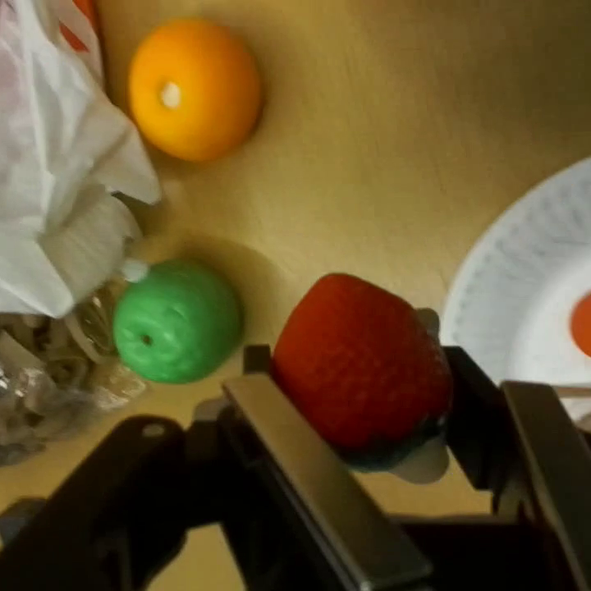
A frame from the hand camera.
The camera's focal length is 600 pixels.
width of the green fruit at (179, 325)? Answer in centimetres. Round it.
about 8 centimetres

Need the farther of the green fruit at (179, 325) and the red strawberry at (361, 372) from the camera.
the green fruit

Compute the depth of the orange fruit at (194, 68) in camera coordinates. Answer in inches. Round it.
about 12 inches

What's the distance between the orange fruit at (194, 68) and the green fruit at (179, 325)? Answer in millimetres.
about 142 millimetres

